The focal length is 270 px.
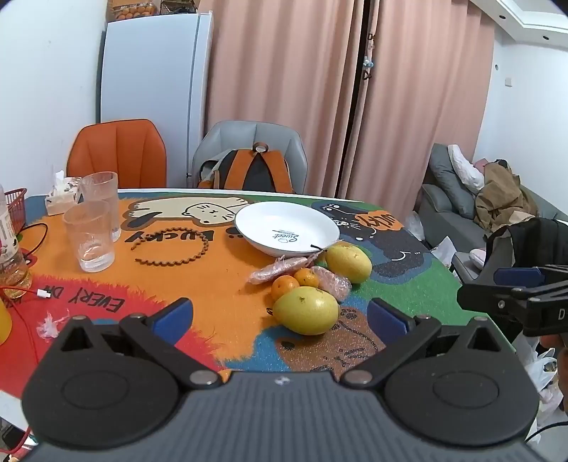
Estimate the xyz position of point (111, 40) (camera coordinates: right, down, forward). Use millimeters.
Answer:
(-816, -945, 801)

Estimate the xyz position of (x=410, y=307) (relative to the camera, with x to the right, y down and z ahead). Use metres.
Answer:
(0.220, 0.120, 0.400)

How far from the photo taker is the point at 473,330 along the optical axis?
0.07 metres

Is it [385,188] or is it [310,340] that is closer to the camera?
[310,340]

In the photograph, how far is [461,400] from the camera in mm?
42

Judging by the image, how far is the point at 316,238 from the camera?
542 millimetres

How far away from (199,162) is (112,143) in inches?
18.29

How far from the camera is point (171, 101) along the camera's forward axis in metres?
1.06

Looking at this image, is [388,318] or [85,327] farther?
[388,318]

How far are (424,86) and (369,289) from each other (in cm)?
200.7

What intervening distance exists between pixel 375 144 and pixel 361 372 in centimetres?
201.0

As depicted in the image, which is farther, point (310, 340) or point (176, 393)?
point (310, 340)

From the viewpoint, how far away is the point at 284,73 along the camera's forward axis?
1482mm

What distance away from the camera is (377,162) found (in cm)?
189.0

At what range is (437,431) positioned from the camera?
0.117ft

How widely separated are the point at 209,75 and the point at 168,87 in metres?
0.50

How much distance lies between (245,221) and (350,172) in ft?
5.07

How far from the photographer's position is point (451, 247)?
64.34 inches

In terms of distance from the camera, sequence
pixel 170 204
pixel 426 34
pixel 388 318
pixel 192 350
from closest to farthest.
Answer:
pixel 388 318 < pixel 192 350 < pixel 170 204 < pixel 426 34

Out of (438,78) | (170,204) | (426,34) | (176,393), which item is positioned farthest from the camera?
(438,78)

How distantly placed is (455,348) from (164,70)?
1.36 metres

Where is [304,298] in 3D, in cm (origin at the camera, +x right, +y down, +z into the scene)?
(2.9, 7.4, 31.1)

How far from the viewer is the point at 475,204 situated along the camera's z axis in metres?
1.75
